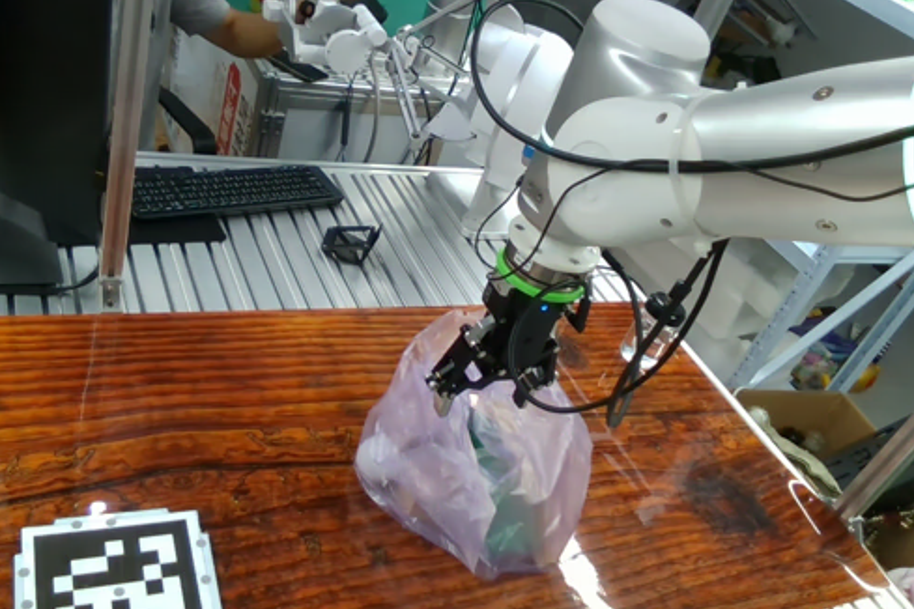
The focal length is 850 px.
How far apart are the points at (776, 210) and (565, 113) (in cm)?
26.5
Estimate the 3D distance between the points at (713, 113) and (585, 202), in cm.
10.1
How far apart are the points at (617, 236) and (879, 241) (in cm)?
15.5
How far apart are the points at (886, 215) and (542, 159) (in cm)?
33.8
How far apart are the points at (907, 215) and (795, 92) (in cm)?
9.0
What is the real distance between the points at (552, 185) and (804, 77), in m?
0.17
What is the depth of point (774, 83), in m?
0.48
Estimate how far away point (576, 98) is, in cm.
68.9
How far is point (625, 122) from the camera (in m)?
0.53
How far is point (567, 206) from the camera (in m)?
0.57
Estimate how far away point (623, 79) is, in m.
0.64
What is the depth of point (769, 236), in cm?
49.5
